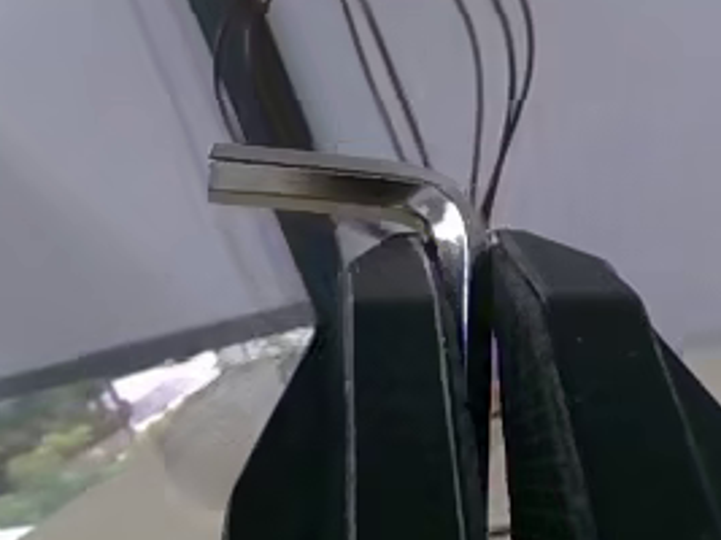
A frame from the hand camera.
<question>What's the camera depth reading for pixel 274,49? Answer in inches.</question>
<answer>32.6 inches.</answer>
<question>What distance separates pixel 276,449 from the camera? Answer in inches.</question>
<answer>2.7 inches.</answer>
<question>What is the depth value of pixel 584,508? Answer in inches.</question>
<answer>2.5 inches.</answer>
